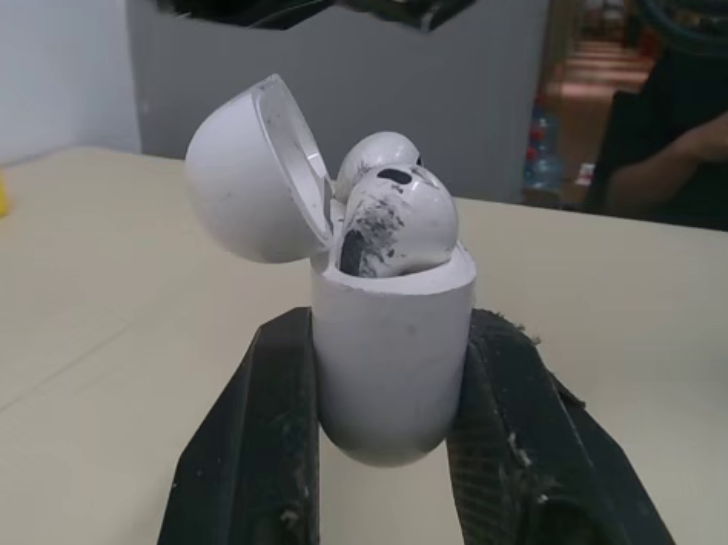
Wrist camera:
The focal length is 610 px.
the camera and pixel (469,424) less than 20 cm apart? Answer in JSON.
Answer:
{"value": true}
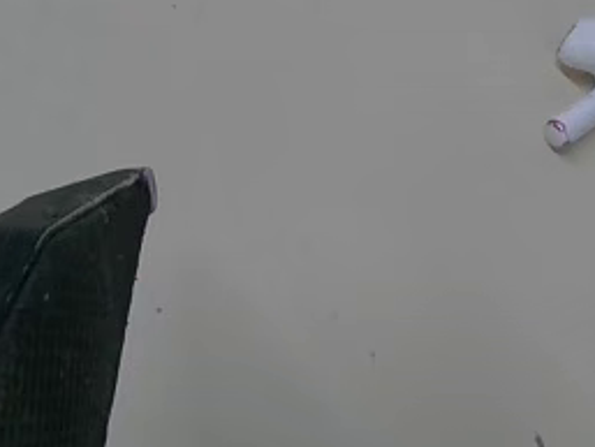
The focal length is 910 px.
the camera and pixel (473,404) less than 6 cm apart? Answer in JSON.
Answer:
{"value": false}
